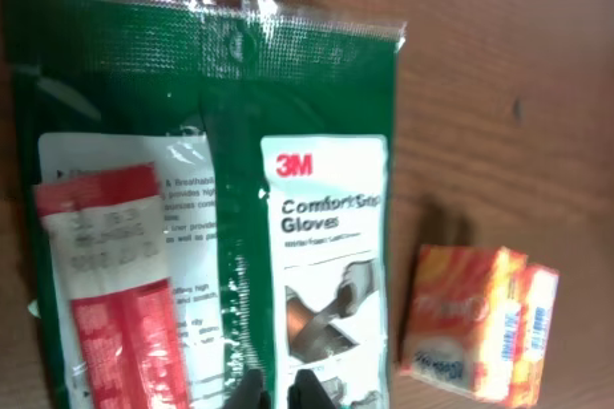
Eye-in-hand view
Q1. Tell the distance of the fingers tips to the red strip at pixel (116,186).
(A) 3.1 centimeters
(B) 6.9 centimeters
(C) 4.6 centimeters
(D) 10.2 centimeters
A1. (B) 6.9 centimeters

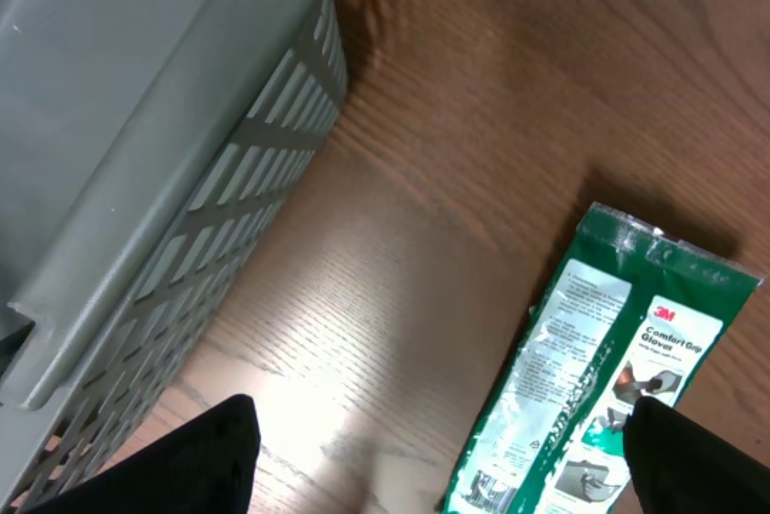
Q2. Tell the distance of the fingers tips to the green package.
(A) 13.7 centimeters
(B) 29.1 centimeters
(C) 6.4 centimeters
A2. (B) 29.1 centimeters

